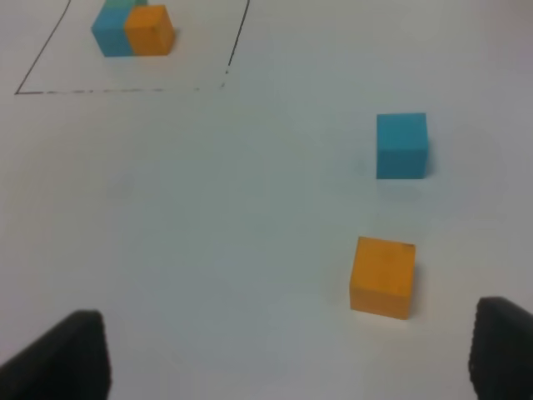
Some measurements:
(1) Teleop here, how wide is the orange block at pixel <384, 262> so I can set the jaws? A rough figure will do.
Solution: 0.04 metres
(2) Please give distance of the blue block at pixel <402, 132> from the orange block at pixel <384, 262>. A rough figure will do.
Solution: 0.12 metres
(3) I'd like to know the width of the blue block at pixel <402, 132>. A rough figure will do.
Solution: 0.04 metres
